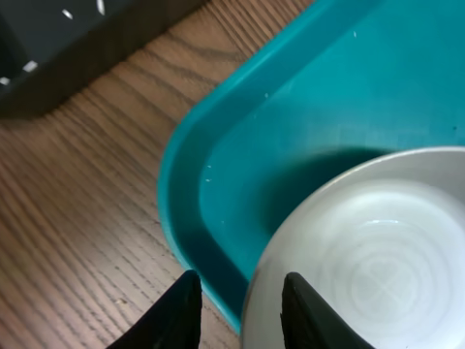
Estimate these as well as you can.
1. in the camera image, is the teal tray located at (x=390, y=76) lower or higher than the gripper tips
In the camera image, the teal tray located at (x=390, y=76) appears higher than the gripper tips.
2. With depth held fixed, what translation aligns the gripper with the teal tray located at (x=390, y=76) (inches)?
Needs 2.6 inches to the right and 2.1 inches up to point at the teal tray located at (x=390, y=76).
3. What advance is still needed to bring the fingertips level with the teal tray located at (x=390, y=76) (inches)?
Around 2.9 inches to go.
